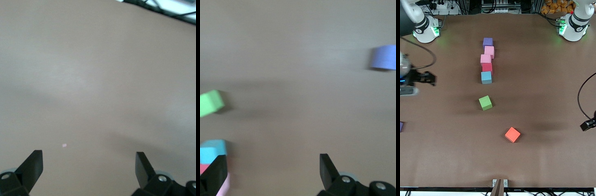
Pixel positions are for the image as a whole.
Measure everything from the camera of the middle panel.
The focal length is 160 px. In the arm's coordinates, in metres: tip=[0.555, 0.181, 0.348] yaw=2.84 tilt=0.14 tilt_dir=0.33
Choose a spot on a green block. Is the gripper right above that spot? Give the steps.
Green block: pixel (207, 103)
Going straight down, the gripper lands at: (291, 95)
Error right in the picture ≈ -0.249 m
Error up in the picture ≈ -0.013 m
Picture right, in the arm's axes = (cos(yaw), sin(yaw)) = (cos(2.84), sin(2.84)) = (-0.955, 0.297)
Picture up, in the arm's axes = (-sin(yaw), cos(yaw)) = (-0.297, -0.955)
Move = error right × picture right + error up × picture up = -0.249 × (-0.955, 0.297) + (-0.013) × (-0.297, -0.955) = (0.242, -0.062) m
New position = tip + move = (0.555, 0.181) + (0.242, -0.062) = (0.797, 0.119) m
Distance to move = √(0.242² + (-0.062)²) = 0.250 m
Lined up (within 0.02 m)? 0.250 ≥ 0.02, so no
